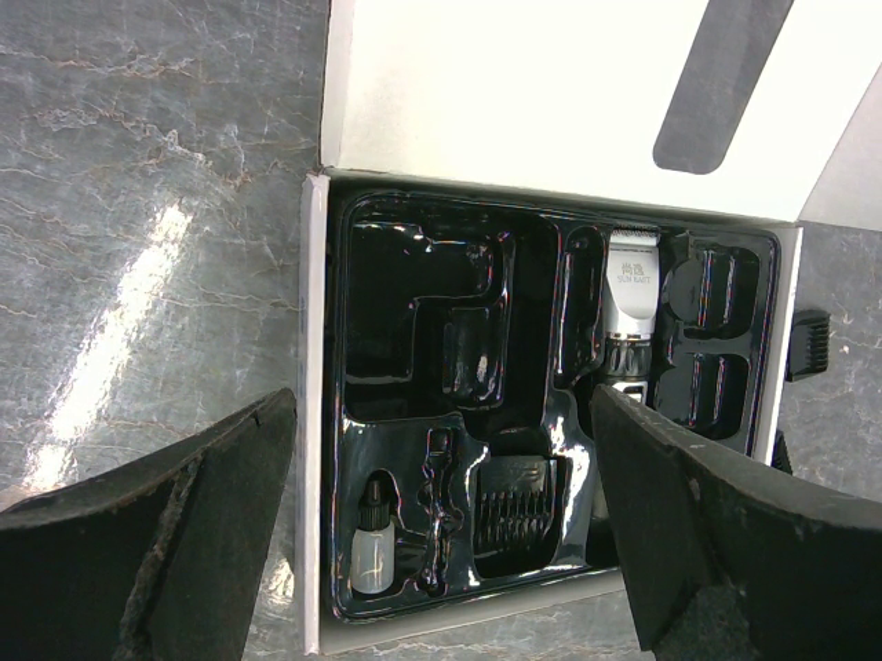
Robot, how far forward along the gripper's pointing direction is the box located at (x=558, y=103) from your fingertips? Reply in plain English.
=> About 12.9 centimeters.
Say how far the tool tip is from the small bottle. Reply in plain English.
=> 13.8 centimeters in a straight line.
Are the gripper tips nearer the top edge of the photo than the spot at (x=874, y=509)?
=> Yes.
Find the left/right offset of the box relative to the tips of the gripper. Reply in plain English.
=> Best guess: 4.7 centimeters to the right.
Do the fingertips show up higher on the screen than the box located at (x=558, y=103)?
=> No.
